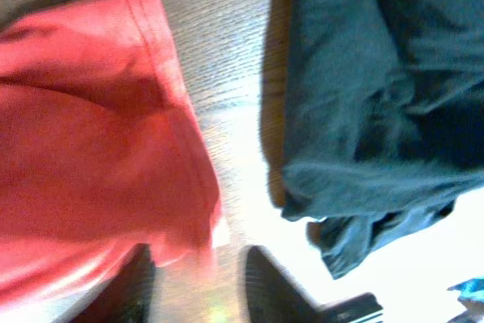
Input: To center the gripper on the dark garment at <403, 98>, go left or right? Answer in a sentence.
Output: With the gripper as reference, the dark garment at <403, 98> sits to the right.
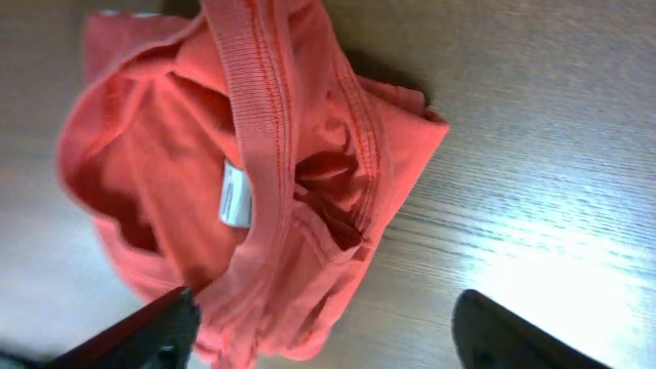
Input: To center the gripper on the small white sewn-in label, go left or right? Answer in a sentence.
Output: With the gripper as reference, the small white sewn-in label sits to the left.
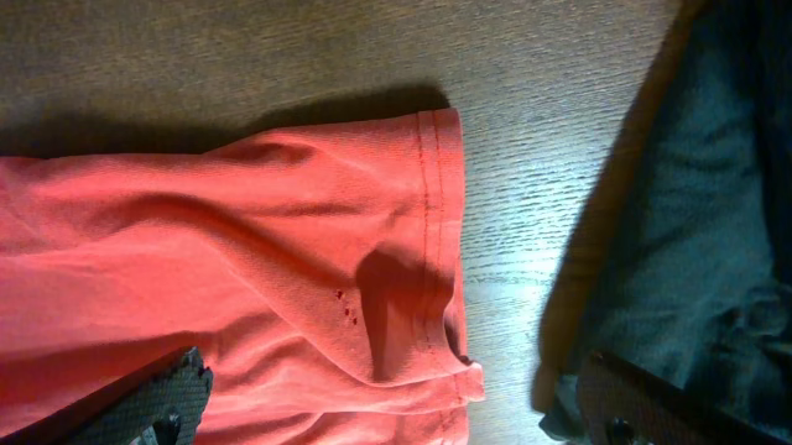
Input: To center the gripper on the dark garment at <688, 309>, go left or right? Answer in a sentence.
Output: With the gripper as reference, the dark garment at <688, 309> sits to the right.
